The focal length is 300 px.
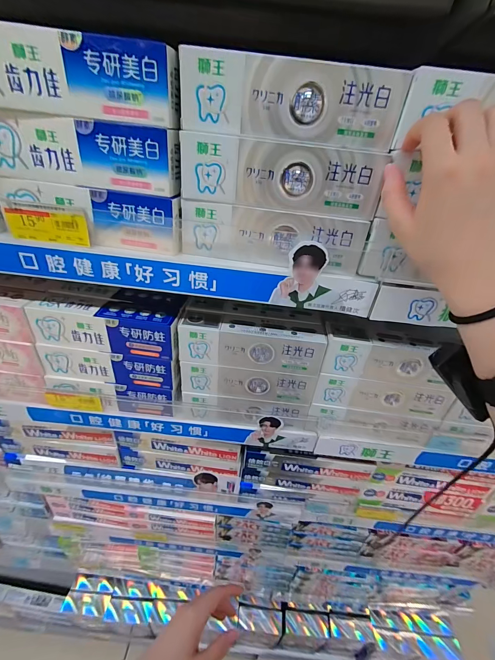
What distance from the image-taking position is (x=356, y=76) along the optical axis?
0.777 feet

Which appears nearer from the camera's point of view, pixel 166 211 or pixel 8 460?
pixel 166 211

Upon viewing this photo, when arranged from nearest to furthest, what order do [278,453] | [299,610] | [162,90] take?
1. [162,90]
2. [278,453]
3. [299,610]

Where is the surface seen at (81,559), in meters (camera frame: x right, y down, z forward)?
(-0.502, 0.695, 0.909)

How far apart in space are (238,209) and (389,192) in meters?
0.14

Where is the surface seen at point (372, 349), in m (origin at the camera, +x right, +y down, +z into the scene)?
(0.156, 0.024, 0.368)

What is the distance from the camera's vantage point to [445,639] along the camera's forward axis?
855mm

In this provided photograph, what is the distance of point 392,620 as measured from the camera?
91.6 centimetres

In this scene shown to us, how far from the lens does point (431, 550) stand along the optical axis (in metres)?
0.68

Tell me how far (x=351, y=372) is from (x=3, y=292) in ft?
1.55

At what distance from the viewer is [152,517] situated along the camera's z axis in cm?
70.7

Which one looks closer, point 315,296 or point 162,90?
point 162,90

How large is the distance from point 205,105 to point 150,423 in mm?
411

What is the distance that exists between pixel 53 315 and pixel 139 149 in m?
0.23

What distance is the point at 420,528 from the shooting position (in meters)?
0.60

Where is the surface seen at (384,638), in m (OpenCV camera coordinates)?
(0.411, 0.922, 0.886)

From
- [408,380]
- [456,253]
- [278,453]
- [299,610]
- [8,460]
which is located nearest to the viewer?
[456,253]

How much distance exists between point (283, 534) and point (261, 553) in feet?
0.32

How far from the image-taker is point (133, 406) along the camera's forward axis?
1.476 feet

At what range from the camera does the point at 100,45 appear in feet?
0.77

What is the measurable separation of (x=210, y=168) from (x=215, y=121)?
0.04m

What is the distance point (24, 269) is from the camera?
0.33 metres

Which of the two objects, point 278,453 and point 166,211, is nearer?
point 166,211
